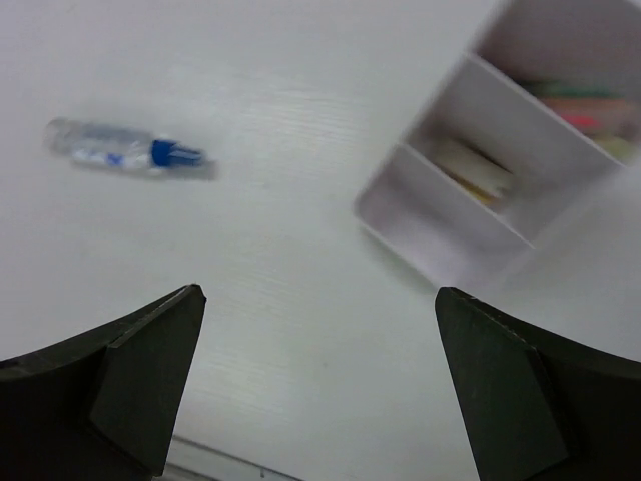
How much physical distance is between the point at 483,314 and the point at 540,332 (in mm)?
16

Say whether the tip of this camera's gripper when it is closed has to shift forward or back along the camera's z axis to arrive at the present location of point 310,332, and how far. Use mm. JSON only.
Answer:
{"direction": "forward", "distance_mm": 159}

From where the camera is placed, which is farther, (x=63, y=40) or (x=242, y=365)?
(x=63, y=40)

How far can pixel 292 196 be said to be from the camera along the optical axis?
0.313 meters

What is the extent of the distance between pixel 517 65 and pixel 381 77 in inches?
3.82

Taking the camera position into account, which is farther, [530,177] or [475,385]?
[530,177]

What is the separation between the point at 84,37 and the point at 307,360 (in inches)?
13.19

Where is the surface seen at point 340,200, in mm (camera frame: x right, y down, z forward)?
(18, -30, 308)

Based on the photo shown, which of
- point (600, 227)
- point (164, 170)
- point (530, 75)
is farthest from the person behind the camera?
point (164, 170)

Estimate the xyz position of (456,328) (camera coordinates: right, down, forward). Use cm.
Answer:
(4.4, 2.9, 12.6)

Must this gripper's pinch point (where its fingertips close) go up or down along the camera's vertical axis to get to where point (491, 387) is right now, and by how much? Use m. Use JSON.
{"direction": "down", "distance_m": 0.017}

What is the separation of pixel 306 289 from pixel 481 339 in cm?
21.1

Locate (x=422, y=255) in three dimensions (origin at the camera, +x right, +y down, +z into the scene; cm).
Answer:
(7.9, 1.2, 29.7)

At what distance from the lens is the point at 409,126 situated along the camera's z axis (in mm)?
302

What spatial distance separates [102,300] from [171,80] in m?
0.194

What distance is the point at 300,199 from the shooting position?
312 millimetres

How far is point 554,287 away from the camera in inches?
11.27

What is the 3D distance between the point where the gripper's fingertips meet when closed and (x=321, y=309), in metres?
0.162

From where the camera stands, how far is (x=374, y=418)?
300 mm

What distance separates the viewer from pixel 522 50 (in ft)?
0.783

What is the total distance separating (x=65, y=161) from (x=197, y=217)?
0.433 ft

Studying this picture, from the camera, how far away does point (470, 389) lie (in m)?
0.115

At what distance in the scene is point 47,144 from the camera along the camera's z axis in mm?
342

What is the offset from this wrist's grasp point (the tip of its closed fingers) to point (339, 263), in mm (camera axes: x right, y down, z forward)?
(17, -2, 158)

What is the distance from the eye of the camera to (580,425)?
66mm

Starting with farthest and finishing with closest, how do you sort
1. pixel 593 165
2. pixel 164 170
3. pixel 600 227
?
pixel 164 170
pixel 600 227
pixel 593 165

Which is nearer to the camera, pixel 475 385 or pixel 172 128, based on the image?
pixel 475 385
